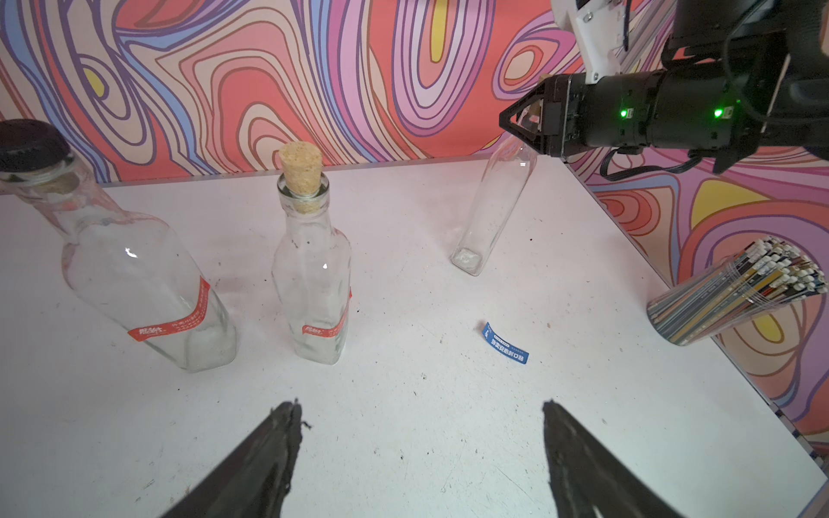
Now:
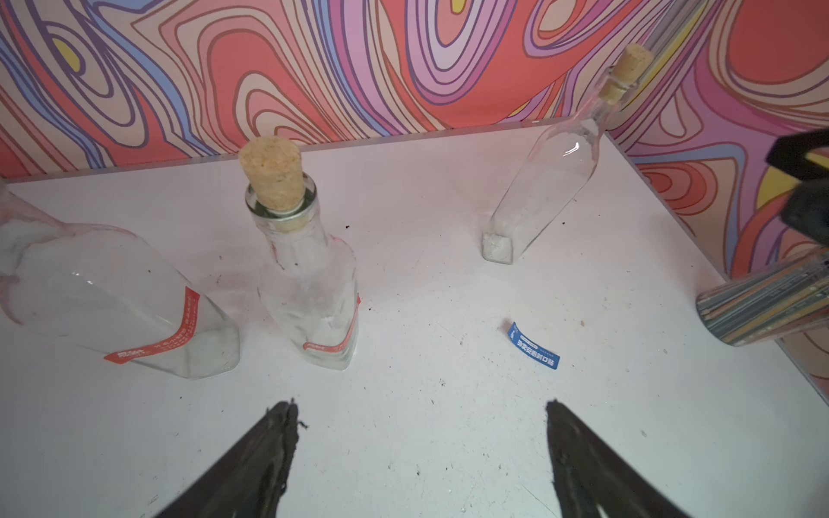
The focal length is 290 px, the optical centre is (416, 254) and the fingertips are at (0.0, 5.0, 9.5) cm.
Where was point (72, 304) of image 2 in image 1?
[119, 275]
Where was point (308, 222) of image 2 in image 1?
[320, 207]
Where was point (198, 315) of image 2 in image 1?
[208, 303]
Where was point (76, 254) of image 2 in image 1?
[129, 234]
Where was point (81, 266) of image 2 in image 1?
[131, 244]
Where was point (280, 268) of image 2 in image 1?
[293, 246]
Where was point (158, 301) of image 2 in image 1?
[182, 283]
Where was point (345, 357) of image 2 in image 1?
[337, 347]
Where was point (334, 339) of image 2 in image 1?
[331, 319]
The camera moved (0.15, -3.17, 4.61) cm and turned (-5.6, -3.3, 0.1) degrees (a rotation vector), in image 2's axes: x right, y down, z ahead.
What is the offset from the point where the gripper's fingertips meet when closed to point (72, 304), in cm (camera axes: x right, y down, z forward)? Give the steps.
Same point in image 1: (119, 275)
Lens distortion: small
Without the rotation = (119, 275) rotated by (5.6, 3.3, -0.1) degrees = (152, 247)
Disparity in x = 152 − 72 = 80 px
Pixels from centre = 152 − 416 = -264 px
Depth = (focal length × move right − pixels from centre × move ahead) / disparity = (290 × 0.15 − (-264) × 4.61) / 80 = (43.5 − (-1217.04)) / 80 = 1260.54 / 80 = 15.8 cm
Right of the camera ≈ -18.8 cm
Down from the camera ≈ 2.5 cm
From the fingertips = (right, down, depth) − fingertips = (-18.8, 2.5, 15.8) − (0.0, 5.0, 9.5) = (-18.8, -2.5, 6.3) cm
Would the fingertips close on that exact spot? no
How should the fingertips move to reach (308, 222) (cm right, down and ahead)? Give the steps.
Same point in image 1: (320, 207)
Lens distortion: small
Without the rotation = (320, 207) rotated by (5.6, 3.3, -0.1) degrees = (336, 179)
Disparity in y = 179 − 222 = -43 px
Pixels from centre = 179 − 254 = -75 px
Depth = (focal length × move down − pixels from centre × move ahead) / disparity = (290 × (-3.17) − (-75) × 4.61) / (-43) = (-919.3 − (-345.75)) / (-43) = -573.55 / (-43) = 13.3 cm
Right of the camera = (x − centre x) × depth / focal length = (308 − 416) × 13.3 / 290 = -5.0 cm
Down from the camera = (y − centre y) × depth / focal length = (222 − 254) × 13.3 / 290 = -1.5 cm
From the fingertips = (right, down, depth) − fingertips = (-5.0, -1.5, 13.3) − (0.0, 5.0, 9.5) = (-5.0, -6.5, 3.8) cm
Would the fingertips close on that exact spot? no
